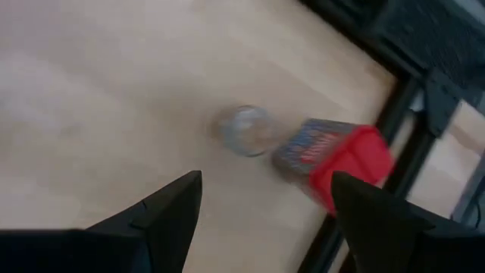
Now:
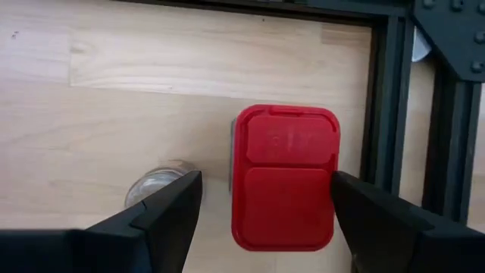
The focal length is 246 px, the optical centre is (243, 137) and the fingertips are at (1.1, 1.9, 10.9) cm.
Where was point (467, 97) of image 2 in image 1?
[427, 144]
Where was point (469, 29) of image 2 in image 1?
[446, 105]
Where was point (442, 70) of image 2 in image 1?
[421, 123]
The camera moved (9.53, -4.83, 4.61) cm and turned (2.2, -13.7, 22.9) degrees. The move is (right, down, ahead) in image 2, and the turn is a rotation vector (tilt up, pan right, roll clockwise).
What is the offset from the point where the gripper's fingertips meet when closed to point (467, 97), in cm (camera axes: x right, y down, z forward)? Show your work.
Same point in image 1: (427, 144)
Lens distortion: small
With the camera's turn undone = (427, 144) rotated by (-2.2, 13.7, -22.9) degrees = (524, 53)
Shift in x = 524 - 467 = 57 px
Pixels from centre = 524 - 243 = 281 px
Depth = (focal length * move right - pixels from centre * move ahead) / shift = (246 * 9.53 - 281 * 4.61) / 57 = (2344.38 - 1295.41) / 57 = 1048.97 / 57 = 18.4 cm
Right of the camera: about 17.0 cm
Down from the camera: about -3.0 cm
Offset = (right, down, depth) - fingertips = (17.0, -3.0, 18.4) - (1.1, 1.9, 10.9) = (15.9, -4.9, 7.5) cm
Would the fingertips close on that exact spot? no
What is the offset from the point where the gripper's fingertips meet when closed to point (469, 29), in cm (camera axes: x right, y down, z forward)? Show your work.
Same point in image 1: (446, 105)
Lens distortion: small
With the camera's turn undone = (446, 105) rotated by (-2.2, 13.7, -22.9) degrees = (528, -2)
Shift in x = 528 - 469 = 59 px
Pixels from centre = 528 - 243 = 285 px
Depth = (focal length * move right - pixels from centre * move ahead) / shift = (246 * 9.53 - 285 * 4.61) / 59 = (2344.38 - 1313.85) / 59 = 1030.53 / 59 = 17.5 cm
Right of the camera: about 16.3 cm
Down from the camera: about -7.8 cm
Offset = (right, down, depth) - fingertips = (16.3, -7.8, 17.5) - (1.1, 1.9, 10.9) = (15.2, -9.7, 6.6) cm
Would the fingertips close on that exact spot? no
